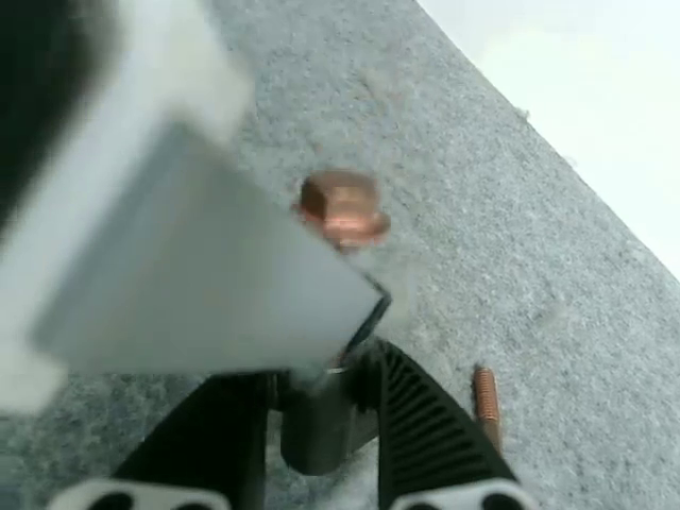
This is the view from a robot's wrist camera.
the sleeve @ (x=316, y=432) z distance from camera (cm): 11.3
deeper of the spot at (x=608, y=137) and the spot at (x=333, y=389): spot at (x=608, y=137)
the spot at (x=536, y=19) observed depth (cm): 42.4
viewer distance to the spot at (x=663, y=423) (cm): 27.7
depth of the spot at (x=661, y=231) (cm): 39.7
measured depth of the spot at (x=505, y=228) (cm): 32.3
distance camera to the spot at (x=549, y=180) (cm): 39.9
